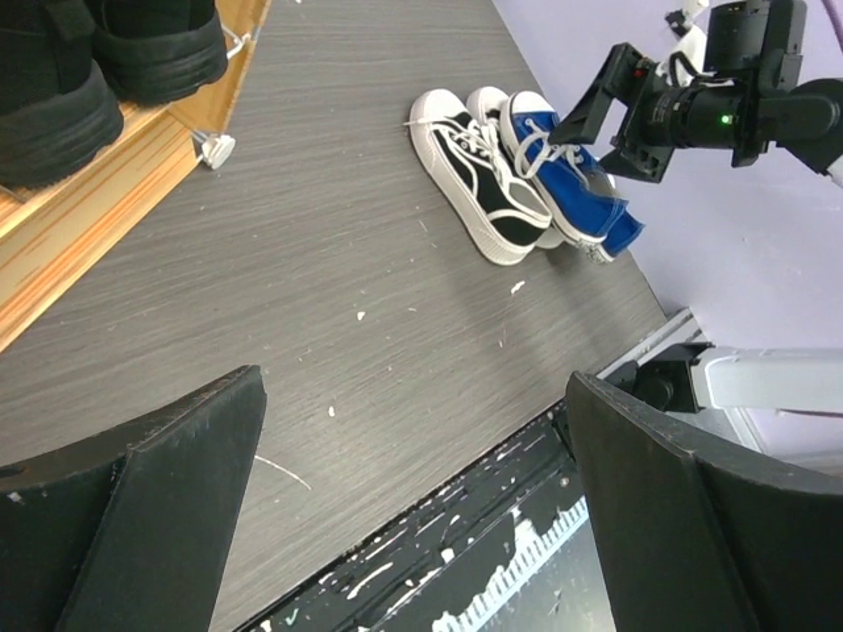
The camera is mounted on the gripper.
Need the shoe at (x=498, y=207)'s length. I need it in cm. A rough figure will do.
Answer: 24 centimeters.
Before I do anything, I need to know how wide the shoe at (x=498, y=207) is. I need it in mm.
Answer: 85 millimeters.
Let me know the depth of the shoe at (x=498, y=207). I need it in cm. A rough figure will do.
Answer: 62 centimeters.
